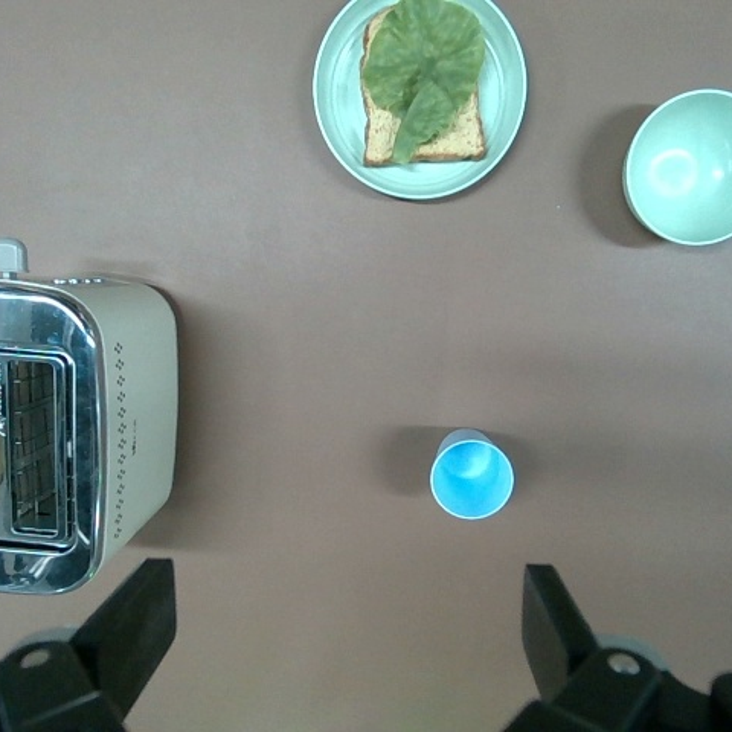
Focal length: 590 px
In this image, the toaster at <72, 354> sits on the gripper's left.
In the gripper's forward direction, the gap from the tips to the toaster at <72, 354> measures 28 centimetres.
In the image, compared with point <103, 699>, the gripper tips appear higher.
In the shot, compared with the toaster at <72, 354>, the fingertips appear lower.
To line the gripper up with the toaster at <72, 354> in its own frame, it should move 23 centimetres left and 5 centimetres up.
